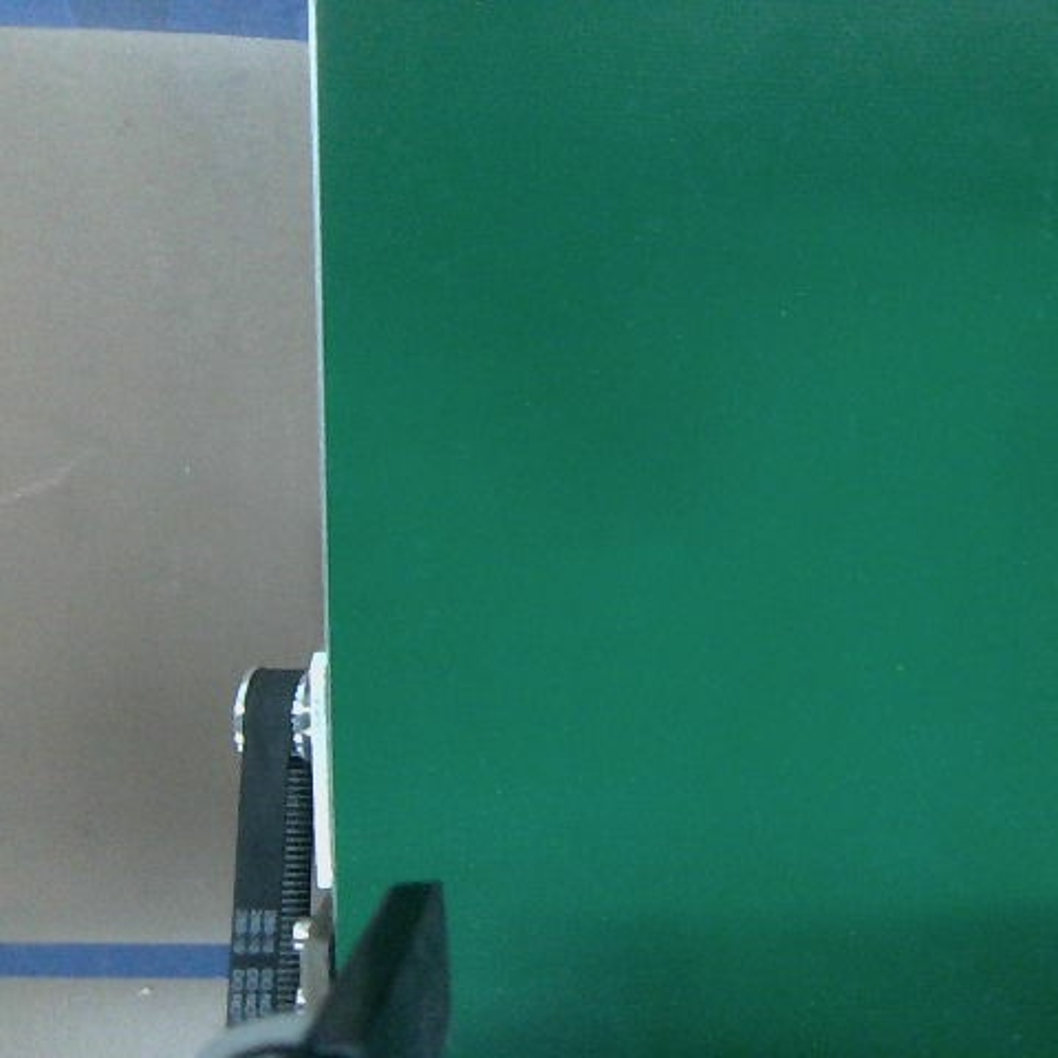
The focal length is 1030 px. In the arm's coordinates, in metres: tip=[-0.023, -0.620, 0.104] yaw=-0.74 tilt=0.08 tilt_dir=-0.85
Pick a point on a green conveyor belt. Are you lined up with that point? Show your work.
Green conveyor belt: pixel (730, 309)
Where the gripper would land: (719, 802)
Error right in the image ≈ 0.004 m
Error up in the image ≈ 0.094 m
Image right, in the arm's axes = (cos(yaw), sin(yaw)) = (cos(-0.74), sin(-0.74)) = (0.738, -0.674)
Image up, in the arm's axes = (-sin(yaw), cos(yaw)) = (0.674, 0.738)
Move = error right × image right + error up × image up = 0.004 × (0.738, -0.674) + 0.094 × (0.674, 0.738) = (0.066, 0.067) m
Target = tip + move = (-0.023, -0.620) + (0.066, 0.067) = (0.043, -0.553) m
Distance to move = √(0.066² + 0.067²) = 0.094 m
Lined up (within 0.02 m)? 0.094 ≥ 0.02, so no
